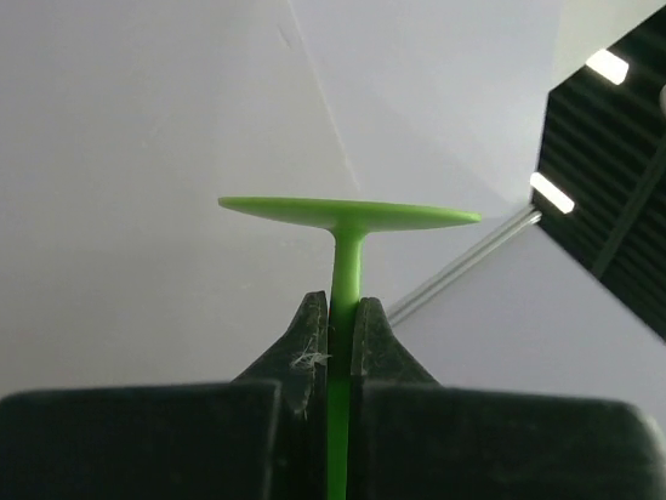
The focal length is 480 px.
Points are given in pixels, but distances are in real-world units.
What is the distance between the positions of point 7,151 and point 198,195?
0.171 metres

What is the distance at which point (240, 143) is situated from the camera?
1.544ft

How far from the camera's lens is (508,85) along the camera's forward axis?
665mm

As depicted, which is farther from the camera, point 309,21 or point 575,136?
point 575,136

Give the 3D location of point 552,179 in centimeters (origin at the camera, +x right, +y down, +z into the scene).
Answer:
(135.0, -43.6, 287.6)

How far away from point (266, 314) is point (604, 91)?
6.602 ft

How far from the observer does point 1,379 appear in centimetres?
51.3

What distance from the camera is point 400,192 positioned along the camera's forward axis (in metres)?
0.705

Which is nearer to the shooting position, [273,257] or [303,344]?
[303,344]

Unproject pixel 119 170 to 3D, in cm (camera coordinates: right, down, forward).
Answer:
(-18.4, -6.9, 41.4)

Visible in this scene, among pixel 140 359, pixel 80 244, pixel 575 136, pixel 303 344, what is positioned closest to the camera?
pixel 303 344

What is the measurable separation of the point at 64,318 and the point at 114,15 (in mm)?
321

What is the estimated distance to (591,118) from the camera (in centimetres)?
223.5

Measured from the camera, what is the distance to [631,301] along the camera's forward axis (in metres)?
2.906

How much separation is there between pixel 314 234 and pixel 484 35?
1.074ft

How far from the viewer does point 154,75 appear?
37.2 cm

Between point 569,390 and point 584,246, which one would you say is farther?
point 584,246

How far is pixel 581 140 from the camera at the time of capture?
94.50 inches

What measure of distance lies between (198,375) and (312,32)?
54.7 centimetres

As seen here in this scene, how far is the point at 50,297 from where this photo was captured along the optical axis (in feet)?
1.545

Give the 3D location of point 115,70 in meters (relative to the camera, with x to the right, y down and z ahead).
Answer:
(-0.160, -0.132, 0.353)

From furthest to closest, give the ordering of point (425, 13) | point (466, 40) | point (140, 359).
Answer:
point (140, 359) > point (466, 40) > point (425, 13)
